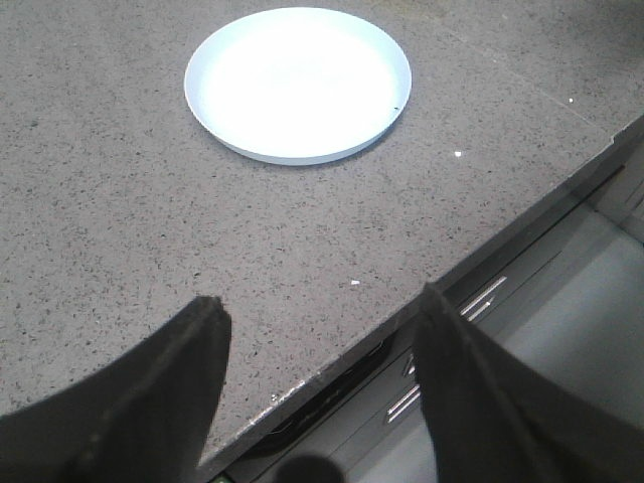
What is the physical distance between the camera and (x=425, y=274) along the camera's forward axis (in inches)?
12.56

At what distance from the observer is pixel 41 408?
2.77 inches

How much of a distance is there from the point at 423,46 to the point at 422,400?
0.401 m

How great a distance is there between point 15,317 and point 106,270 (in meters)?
0.057

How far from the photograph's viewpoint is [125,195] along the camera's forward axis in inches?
14.10

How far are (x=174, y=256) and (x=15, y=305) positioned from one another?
0.324 ft

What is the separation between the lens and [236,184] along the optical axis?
1.191 ft

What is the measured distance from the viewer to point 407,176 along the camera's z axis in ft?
1.203

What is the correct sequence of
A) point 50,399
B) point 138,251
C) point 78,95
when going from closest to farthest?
1. point 50,399
2. point 138,251
3. point 78,95

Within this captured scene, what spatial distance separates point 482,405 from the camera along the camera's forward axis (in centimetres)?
8.4

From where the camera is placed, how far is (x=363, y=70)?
0.432m

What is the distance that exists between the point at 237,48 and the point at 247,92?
5.2 cm

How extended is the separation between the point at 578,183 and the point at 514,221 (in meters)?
0.080

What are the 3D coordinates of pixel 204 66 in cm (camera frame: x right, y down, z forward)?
(-10.1, -13.0, 42.4)

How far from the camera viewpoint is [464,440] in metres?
0.091

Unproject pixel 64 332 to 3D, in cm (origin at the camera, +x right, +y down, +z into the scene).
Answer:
(-15.5, 6.8, 29.8)

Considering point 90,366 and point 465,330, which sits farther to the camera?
point 90,366

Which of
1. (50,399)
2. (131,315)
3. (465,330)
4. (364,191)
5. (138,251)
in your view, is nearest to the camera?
(50,399)

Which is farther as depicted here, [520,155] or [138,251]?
[520,155]

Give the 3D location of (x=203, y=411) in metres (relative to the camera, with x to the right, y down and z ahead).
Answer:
(-0.025, 0.040, 0.104)

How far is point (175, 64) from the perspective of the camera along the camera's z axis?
444 mm

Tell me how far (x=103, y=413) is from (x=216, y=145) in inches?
13.06

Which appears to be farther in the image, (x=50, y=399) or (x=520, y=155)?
(x=520, y=155)
